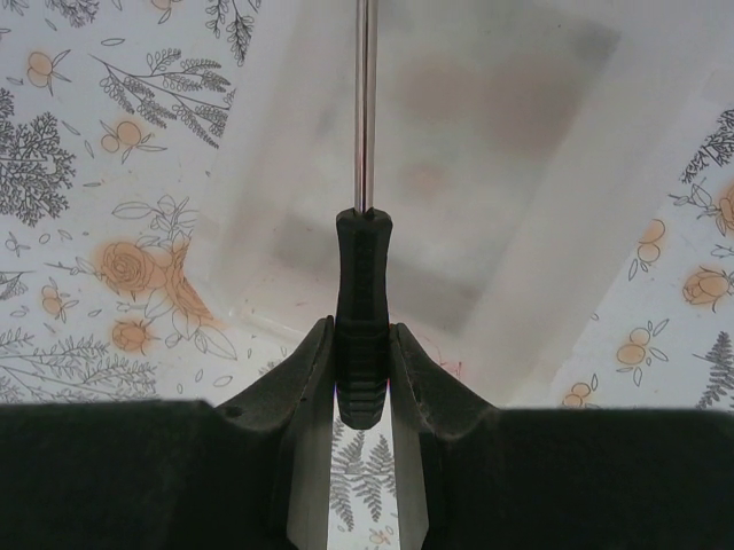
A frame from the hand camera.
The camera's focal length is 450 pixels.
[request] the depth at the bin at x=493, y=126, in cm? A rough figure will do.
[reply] The depth is 19 cm.
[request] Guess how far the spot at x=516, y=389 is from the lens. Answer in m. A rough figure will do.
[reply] Its depth is about 0.23 m.
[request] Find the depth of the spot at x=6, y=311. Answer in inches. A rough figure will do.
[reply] 10 in.
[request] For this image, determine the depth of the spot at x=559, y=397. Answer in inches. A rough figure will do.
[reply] The depth is 9 in.
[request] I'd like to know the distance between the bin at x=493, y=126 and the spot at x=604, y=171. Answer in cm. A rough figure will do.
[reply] That's roughly 5 cm.
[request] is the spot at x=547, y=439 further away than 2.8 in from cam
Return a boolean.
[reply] False
